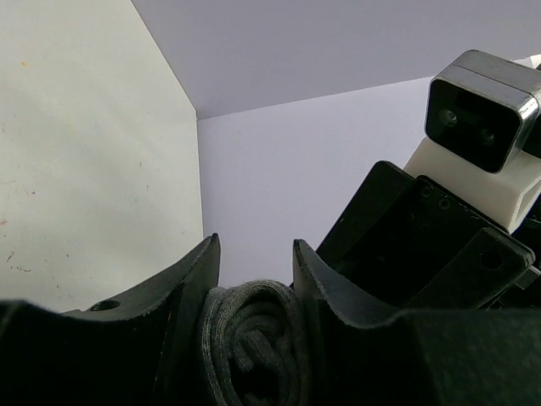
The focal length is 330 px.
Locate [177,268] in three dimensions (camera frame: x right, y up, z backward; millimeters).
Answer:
(-29, -20, -104)

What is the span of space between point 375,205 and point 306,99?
0.774m

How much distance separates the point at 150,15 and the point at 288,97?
0.389 m

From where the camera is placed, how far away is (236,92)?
0.825 metres

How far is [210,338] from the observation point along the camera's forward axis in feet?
0.325

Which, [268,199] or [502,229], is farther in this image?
[268,199]

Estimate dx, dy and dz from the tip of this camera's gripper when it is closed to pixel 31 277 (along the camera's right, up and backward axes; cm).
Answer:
(-19.1, -4.2, -12.2)

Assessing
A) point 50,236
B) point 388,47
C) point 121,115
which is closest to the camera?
point 50,236

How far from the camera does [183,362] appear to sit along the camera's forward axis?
87 mm

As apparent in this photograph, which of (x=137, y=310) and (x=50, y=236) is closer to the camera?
(x=137, y=310)

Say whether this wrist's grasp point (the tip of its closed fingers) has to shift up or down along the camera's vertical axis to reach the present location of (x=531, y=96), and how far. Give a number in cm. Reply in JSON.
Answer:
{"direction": "up", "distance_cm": 6.0}

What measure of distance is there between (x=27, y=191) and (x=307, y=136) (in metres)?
0.664

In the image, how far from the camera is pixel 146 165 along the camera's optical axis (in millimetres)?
523

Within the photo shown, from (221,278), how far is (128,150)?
392 mm

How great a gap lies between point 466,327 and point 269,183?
791mm

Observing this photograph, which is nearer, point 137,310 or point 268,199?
point 137,310

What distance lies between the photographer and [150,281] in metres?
0.095

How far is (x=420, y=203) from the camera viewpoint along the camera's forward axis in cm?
16.5

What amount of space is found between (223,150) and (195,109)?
0.129 m

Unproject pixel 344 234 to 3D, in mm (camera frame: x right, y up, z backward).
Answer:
(37, -15, -165)

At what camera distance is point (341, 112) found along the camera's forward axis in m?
0.858

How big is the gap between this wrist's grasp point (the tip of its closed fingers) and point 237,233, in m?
0.646

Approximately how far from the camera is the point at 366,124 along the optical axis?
837 millimetres

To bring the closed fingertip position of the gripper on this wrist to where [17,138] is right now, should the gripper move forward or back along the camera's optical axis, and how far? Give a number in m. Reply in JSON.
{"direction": "forward", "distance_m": 0.130}

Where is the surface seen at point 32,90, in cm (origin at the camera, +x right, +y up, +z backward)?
(-22.1, 10.7, -30.5)

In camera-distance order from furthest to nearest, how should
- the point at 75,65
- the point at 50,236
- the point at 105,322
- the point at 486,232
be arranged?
the point at 75,65 > the point at 50,236 > the point at 486,232 > the point at 105,322

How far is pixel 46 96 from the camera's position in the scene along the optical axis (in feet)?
1.055
